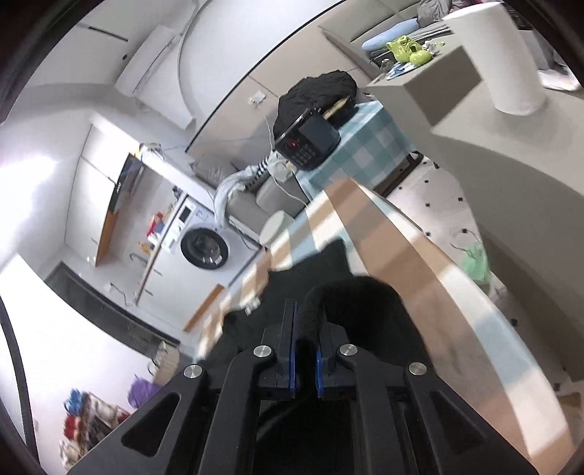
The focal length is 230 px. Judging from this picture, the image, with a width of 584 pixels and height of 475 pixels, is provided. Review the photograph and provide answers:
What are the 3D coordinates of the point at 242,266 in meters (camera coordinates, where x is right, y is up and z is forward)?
(-0.583, -0.161, 2.222)

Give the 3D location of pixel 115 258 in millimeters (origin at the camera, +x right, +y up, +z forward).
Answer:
(-2432, -102, 2206)

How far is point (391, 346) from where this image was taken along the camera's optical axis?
0.160m

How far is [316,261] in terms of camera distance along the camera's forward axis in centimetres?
33.2

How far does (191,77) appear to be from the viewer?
5.277 feet

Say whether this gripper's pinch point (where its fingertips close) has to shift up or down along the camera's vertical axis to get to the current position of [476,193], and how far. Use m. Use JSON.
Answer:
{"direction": "up", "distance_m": 0.112}

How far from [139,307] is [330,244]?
2810 millimetres

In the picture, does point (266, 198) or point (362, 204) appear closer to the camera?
point (362, 204)

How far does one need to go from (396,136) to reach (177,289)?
241.4cm

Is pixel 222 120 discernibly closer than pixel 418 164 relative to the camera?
No

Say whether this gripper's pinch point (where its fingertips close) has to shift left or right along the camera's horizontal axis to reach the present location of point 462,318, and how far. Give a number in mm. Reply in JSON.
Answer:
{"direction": "right", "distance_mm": 128}

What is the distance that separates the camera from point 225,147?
2.034 m

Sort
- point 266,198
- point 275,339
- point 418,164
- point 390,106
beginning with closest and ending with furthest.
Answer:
1. point 275,339
2. point 390,106
3. point 418,164
4. point 266,198

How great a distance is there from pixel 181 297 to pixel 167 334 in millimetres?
585

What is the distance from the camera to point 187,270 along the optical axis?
2.072 metres

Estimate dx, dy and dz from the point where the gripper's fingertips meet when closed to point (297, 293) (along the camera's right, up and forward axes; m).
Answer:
(-0.005, -0.026, 0.200)

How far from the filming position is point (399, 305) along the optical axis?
0.181 metres

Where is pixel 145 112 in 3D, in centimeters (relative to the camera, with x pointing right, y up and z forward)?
(-169.6, 151.7, 164.5)

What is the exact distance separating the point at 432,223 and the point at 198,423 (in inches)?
33.06

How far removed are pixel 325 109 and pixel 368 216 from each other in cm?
127.0

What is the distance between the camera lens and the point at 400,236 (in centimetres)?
24.1

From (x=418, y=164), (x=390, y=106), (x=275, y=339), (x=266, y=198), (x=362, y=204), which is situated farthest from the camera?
(x=266, y=198)

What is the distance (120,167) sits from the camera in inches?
60.33

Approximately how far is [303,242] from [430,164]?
2.704 feet

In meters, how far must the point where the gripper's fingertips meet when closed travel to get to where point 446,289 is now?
0.132

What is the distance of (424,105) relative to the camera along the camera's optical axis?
0.407m

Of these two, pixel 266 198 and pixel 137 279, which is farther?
pixel 137 279
